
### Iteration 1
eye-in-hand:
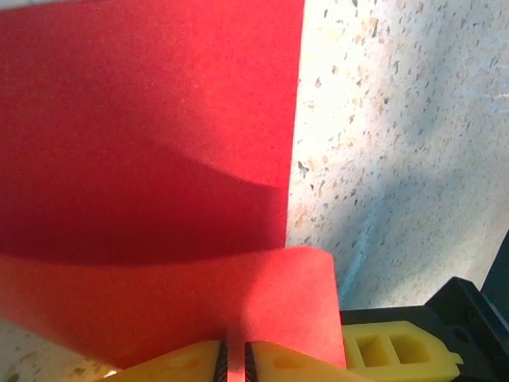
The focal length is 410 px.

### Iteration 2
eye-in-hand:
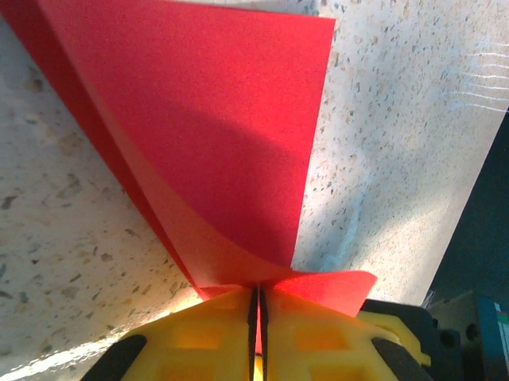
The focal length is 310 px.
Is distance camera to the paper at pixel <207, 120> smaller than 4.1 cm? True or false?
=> False.
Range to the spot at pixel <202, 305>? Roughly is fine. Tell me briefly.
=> 8 cm, roughly.
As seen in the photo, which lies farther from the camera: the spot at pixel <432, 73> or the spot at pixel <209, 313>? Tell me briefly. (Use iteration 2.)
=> The spot at pixel <432, 73> is further away.
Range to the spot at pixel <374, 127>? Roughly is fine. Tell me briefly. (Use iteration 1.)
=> It's about 14 cm away.
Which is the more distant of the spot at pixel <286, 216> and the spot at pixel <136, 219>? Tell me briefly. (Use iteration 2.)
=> The spot at pixel <286, 216> is deeper.
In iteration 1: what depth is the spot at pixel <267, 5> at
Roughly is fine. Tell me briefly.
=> 8 cm or so.
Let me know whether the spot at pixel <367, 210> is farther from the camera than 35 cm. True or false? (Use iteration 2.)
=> False.
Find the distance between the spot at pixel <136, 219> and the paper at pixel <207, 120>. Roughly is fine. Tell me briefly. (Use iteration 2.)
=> Looks like 3 cm.
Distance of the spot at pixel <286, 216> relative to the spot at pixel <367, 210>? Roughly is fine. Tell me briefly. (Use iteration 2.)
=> Best guess: 9 cm.
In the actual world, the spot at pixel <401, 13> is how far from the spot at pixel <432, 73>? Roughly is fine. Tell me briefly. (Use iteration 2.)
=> Around 7 cm, point to point.
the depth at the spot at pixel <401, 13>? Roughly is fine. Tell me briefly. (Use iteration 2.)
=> It's 13 cm away.
